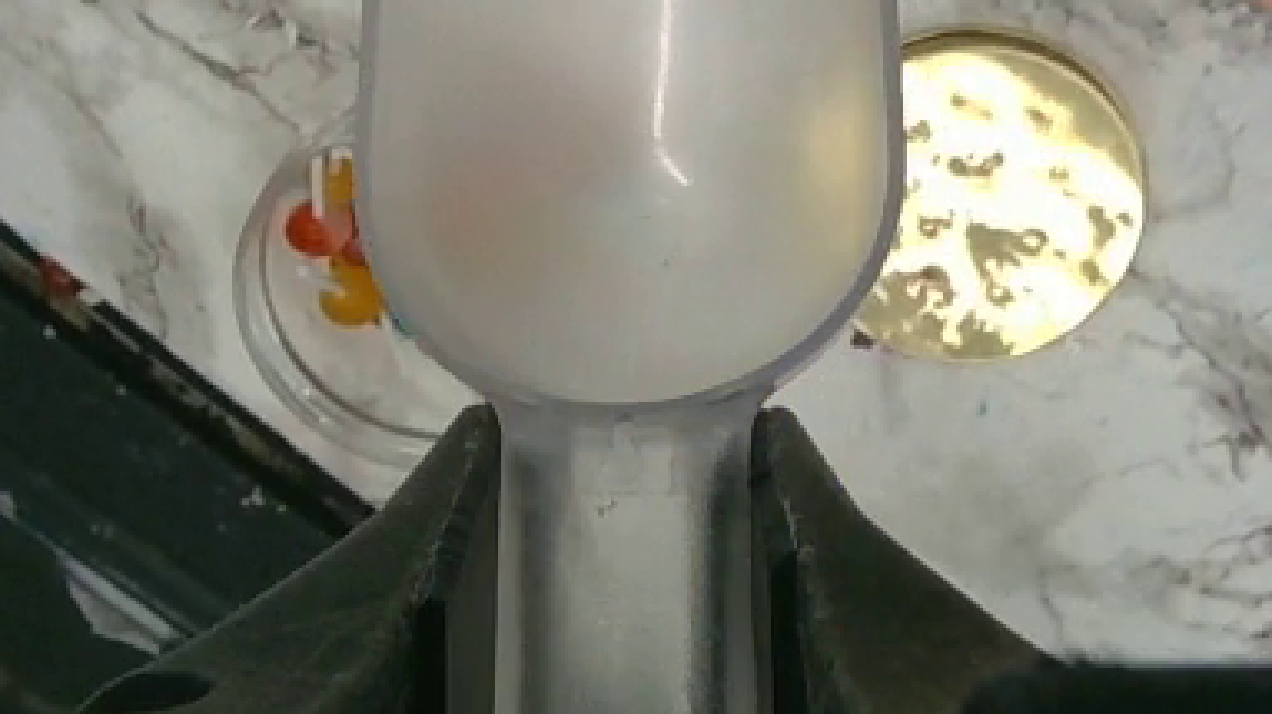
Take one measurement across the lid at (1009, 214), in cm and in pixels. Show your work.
True size ≈ 8.0 cm
Edge pixels: (983, 359), (1041, 42)
Size in pixels = √((1041 − 983)² + (359 − 42)²) = 322 px
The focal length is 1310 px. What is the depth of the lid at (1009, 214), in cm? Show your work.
Depth = focal length × true size / size in pixels = 1310 × 8.0 / 322 = 32.5 cm
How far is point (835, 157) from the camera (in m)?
0.134
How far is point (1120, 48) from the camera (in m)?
0.305
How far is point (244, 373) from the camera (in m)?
0.364
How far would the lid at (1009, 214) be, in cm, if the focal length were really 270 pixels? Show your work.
Depth = focal length × true size / size in pixels = 270 × 8.0 / 322 = 6.7 cm
